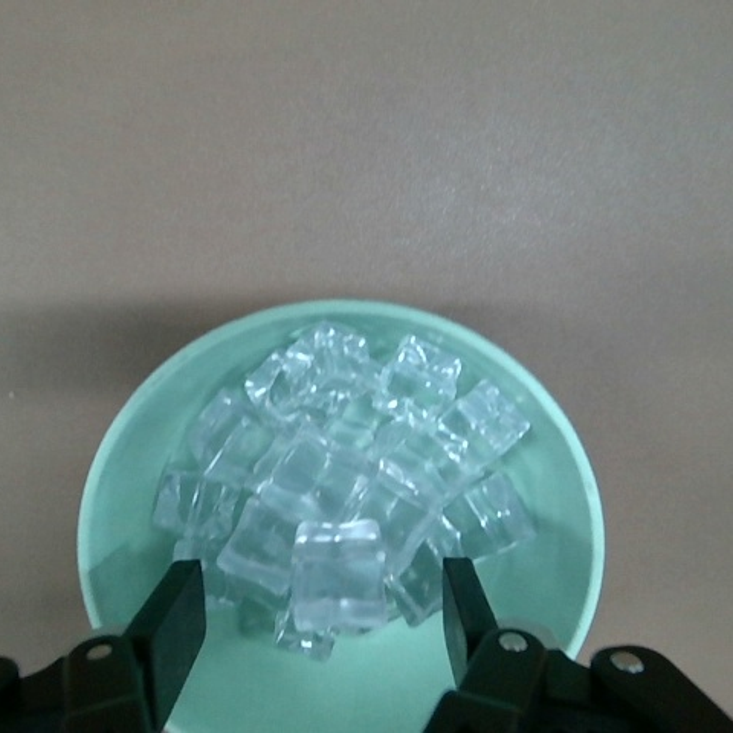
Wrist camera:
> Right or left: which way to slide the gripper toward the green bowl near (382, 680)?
Right.
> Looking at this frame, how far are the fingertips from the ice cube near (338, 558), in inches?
0.6 inches.
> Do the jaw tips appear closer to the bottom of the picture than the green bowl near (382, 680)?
No.
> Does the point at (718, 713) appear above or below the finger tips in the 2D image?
Below.
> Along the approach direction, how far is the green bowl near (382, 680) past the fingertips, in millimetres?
13 millimetres.
